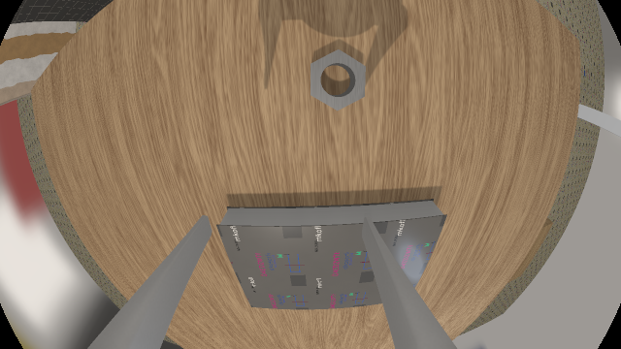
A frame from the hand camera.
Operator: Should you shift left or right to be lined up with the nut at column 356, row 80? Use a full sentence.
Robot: The side of the gripper that the nut at column 356, row 80 is on is the right.
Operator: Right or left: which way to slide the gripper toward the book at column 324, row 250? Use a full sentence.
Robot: In the photo, the book at column 324, row 250 is found to the right of the gripper.
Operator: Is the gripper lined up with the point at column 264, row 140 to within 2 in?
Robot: yes
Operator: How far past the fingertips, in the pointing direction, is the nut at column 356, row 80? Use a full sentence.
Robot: Counting only the direction the gripper points, the nut at column 356, row 80 is ahead of the jaw tips by 7.6 cm.
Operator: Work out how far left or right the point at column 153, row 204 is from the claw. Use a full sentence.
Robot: Seen from the wrist camera, the point at column 153, row 204 is offset from the fingertips by 17.8 cm to the left.
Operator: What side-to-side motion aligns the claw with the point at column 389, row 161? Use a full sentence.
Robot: The left/right displacement of the point at column 389, row 161 relative to the tool tip is 8.5 cm to the right.
